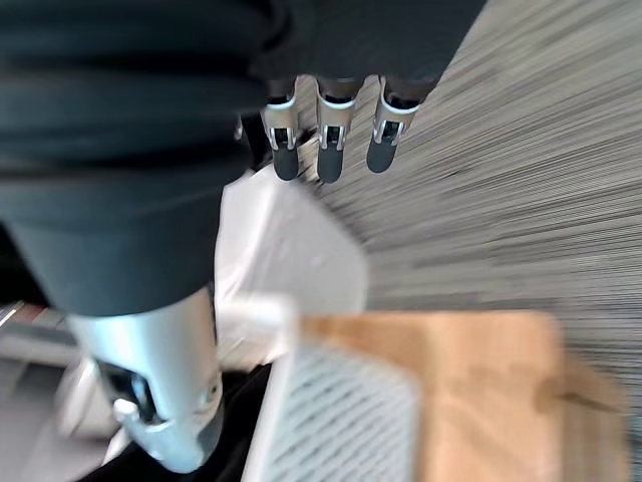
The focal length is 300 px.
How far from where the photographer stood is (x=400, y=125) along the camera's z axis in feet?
0.448

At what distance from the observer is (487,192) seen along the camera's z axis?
2.651ft

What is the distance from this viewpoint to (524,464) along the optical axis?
0.561 feet

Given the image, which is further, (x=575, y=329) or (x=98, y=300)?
(x=575, y=329)

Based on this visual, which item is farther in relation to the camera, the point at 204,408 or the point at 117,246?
the point at 204,408

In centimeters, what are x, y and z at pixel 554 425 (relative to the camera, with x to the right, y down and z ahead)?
(13.7, 9.8, 17.0)

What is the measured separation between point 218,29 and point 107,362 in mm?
83

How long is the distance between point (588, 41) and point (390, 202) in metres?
0.613

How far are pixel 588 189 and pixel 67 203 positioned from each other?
88.5 cm

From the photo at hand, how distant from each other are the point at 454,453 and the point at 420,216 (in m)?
0.810

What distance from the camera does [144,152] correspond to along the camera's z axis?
5.2cm

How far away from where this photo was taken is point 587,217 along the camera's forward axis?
2.102 feet

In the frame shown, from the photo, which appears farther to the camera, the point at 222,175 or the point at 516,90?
the point at 516,90

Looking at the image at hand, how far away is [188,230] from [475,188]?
919 mm

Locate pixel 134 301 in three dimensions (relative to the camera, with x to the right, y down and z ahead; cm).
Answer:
(-4.0, 1.1, 6.8)

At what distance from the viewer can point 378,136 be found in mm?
150

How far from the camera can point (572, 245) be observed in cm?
64.9

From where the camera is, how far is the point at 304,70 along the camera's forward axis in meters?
0.063

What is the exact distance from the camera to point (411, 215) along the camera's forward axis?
3.140 ft

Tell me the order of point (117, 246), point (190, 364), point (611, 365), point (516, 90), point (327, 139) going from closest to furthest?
point (117, 246) → point (190, 364) → point (327, 139) → point (611, 365) → point (516, 90)

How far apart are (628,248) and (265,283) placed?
76.3 cm

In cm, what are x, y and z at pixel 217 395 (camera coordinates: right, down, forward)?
(-3.5, 5.3, 11.2)

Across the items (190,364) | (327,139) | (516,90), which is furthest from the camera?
(516,90)
